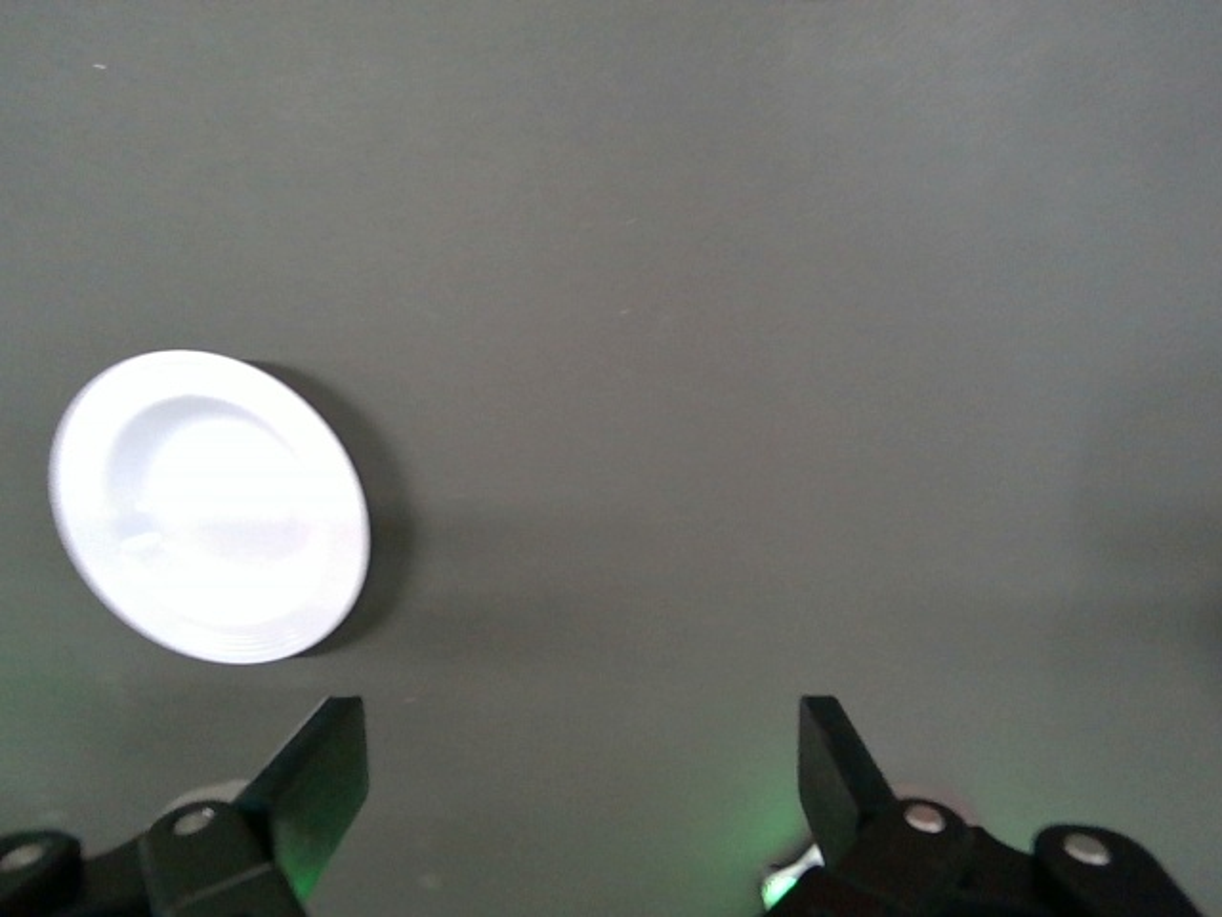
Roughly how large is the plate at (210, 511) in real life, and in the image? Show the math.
True size ≈ 22.3 cm
Opposite edges: (87, 385), (332, 630)
Size in pixels = √((332 − 87)² + (630 − 385)²) = 346 px
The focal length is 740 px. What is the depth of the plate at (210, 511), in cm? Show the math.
Depth = focal length × true size / size in pixels = 740 × 22.3 / 346 = 47.7 cm
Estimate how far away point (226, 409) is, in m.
0.479
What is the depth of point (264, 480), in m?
0.502
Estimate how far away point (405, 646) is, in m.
0.537
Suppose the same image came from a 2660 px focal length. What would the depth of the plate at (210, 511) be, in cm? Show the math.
Depth = focal length × true size / size in pixels = 2660 × 22.3 / 346 = 171.4 cm
